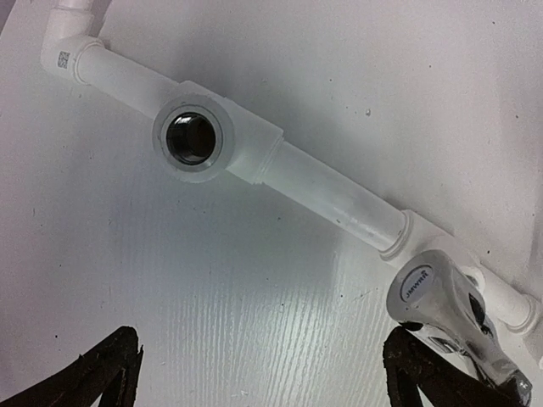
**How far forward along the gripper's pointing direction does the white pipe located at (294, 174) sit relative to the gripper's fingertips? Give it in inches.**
Approx. 3 in.

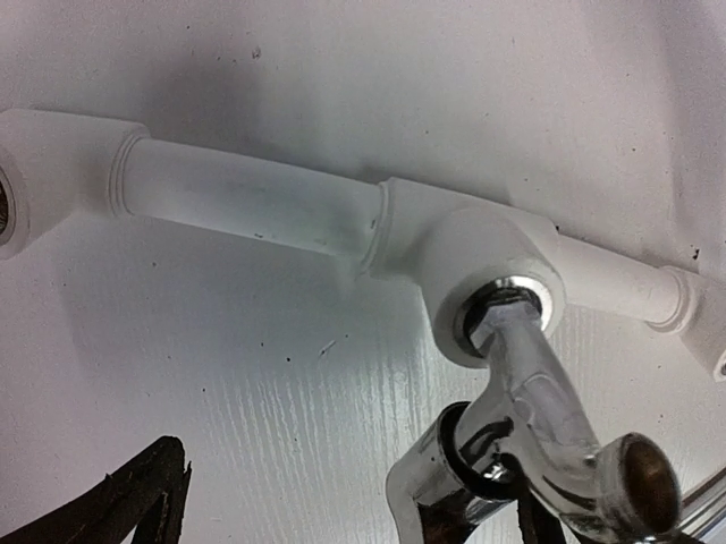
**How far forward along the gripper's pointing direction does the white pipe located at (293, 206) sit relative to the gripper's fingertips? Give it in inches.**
Approx. 2 in.

